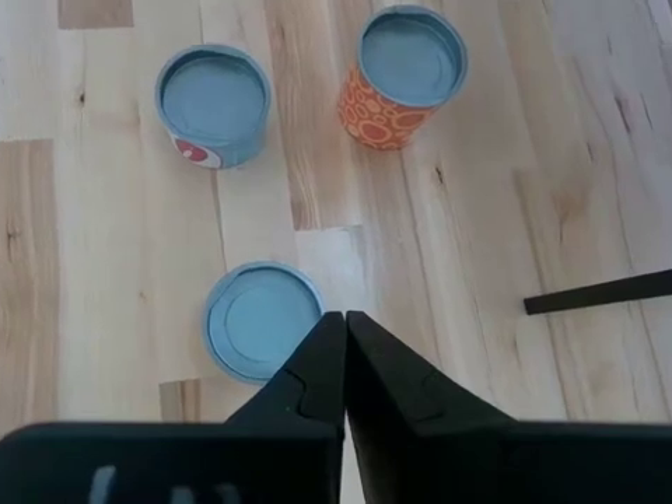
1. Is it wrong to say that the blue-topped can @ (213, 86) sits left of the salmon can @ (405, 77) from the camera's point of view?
no
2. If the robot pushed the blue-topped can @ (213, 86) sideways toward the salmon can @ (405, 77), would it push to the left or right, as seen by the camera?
right
